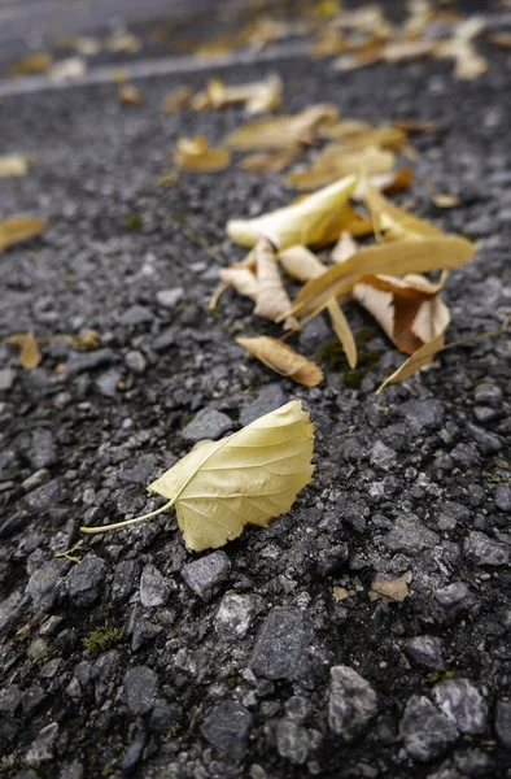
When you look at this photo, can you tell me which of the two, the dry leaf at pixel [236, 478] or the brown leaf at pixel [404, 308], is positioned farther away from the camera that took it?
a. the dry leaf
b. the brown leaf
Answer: b.
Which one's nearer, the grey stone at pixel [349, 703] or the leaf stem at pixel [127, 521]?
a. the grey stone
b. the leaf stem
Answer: a.
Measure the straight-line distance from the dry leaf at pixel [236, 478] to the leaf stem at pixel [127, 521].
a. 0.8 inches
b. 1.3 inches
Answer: b.
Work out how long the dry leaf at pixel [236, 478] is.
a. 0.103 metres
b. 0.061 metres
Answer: b.
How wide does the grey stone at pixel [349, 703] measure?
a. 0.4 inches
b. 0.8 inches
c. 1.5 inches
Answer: a.
